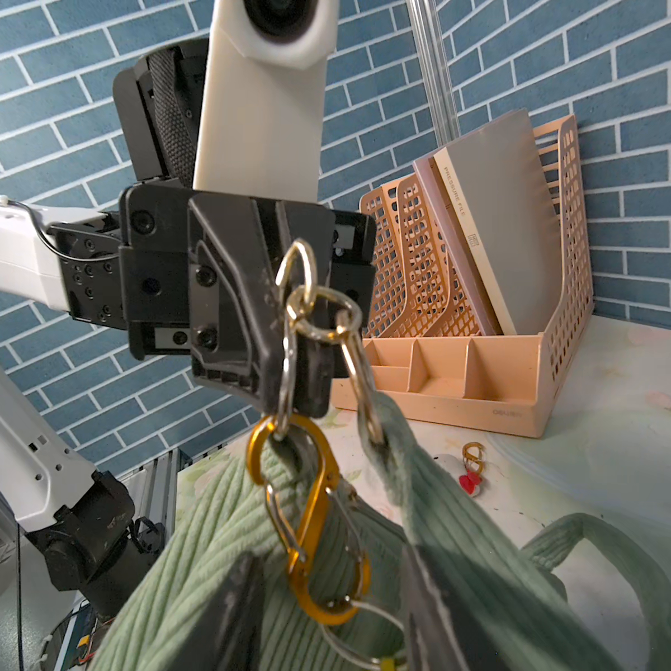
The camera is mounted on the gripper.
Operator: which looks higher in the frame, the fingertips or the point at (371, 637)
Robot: In the frame, the fingertips appear higher than the point at (371, 637).
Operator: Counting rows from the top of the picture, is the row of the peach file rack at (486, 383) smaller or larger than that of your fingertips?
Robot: The row number is smaller for the peach file rack at (486, 383).
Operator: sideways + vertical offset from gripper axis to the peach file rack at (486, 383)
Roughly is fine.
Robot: Move the gripper 21 centimeters to the right and 17 centimeters down.
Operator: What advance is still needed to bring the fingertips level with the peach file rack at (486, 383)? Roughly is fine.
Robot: It's 35 centimeters.
